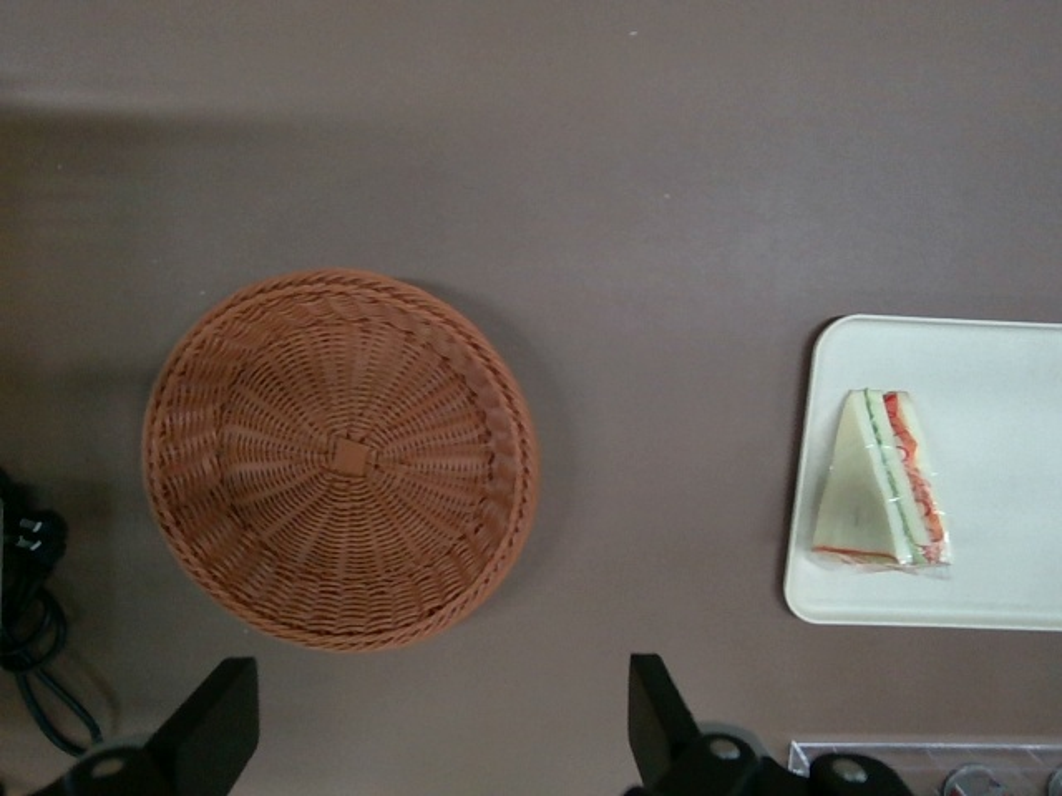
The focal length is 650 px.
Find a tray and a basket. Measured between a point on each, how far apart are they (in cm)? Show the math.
Tray: pixel (994, 483), depth: about 54.3 cm
Basket: pixel (339, 460), depth: about 51.5 cm
Gap across the image: about 54.7 cm
Depth gap = 54.3 - 51.5 = 2.8 cm
Distance = sqrt(gap across the image^2 + depth gap^2) = sqrt(54.7^2 + 2.8^2) = 54.8 cm
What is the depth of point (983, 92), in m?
0.490
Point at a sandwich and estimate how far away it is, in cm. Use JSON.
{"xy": [881, 483], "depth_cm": 47.3}
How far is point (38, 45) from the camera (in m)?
0.477
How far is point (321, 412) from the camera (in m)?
0.507
